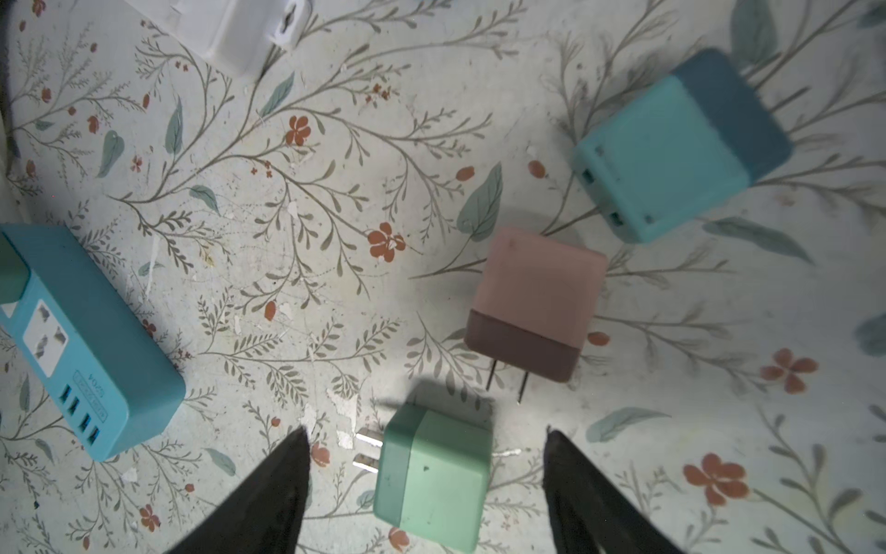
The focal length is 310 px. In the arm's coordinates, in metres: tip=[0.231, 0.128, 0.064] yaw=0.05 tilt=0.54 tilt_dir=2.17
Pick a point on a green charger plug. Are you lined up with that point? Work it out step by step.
Green charger plug: at (437, 474)
Where the gripper would land: (459, 381)
Error right in the image ≈ -0.003 m
Error up in the image ≈ -0.028 m
Image right, in the arm's axes = (cos(yaw), sin(yaw)) = (cos(0.05), sin(0.05)) = (0.999, 0.050)
Image up, in the arm's axes = (-sin(yaw), cos(yaw)) = (-0.050, 0.999)
Move = error right × image right + error up × image up = -0.003 × (0.999, 0.050) + (-0.028) × (-0.050, 0.999) = (-0.002, -0.028) m
Goal = tip + move = (0.231, 0.128) + (-0.002, -0.028) = (0.229, 0.100) m
Length of the move = √((-0.002)² + (-0.028)²) = 0.028 m
Lined up (within 0.02 m)? 0.028 ≥ 0.02, so no
